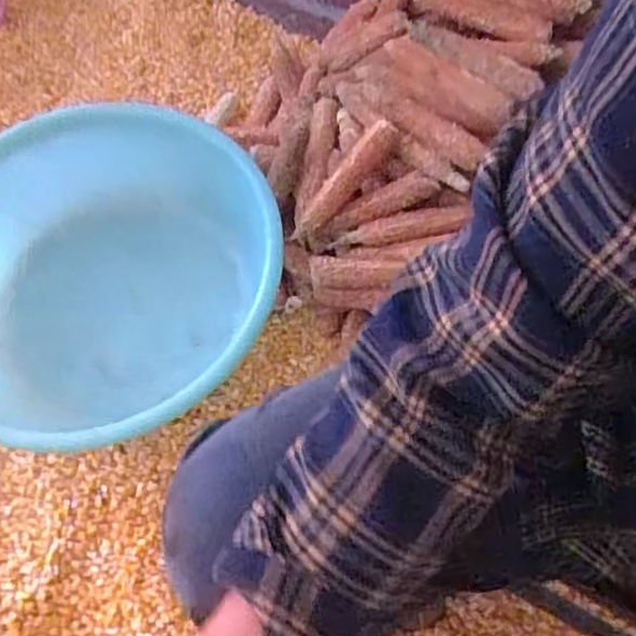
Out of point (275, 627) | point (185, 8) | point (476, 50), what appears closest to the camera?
point (275, 627)

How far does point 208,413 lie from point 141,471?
0.094m

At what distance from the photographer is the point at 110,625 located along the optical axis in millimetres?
694

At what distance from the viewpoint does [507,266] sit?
0.259 meters

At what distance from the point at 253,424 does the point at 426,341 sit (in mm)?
132

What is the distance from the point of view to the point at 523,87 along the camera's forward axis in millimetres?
654

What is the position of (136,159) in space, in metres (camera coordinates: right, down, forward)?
(-0.203, -0.178, 0.763)

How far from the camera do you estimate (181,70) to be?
33.73 inches

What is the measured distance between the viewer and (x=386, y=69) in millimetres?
683

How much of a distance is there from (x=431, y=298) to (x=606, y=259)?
0.091 meters

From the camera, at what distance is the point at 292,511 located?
12.47 inches

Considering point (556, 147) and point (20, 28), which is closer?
point (556, 147)

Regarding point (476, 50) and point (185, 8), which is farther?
point (185, 8)

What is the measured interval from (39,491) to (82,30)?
57.5 cm

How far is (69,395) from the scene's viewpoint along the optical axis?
2.495 ft

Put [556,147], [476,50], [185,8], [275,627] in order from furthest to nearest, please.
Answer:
1. [185,8]
2. [476,50]
3. [275,627]
4. [556,147]

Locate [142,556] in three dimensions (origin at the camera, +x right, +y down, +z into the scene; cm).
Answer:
(-18.1, 24.6, 70.4)

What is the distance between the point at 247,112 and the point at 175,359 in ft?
1.028

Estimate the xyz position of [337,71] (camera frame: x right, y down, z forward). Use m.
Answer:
(0.023, -0.283, 0.780)

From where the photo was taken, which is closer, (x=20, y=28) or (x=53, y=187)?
(x=53, y=187)

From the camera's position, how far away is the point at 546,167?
24.2 cm

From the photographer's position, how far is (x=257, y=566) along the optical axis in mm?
300

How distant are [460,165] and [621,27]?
1.620ft
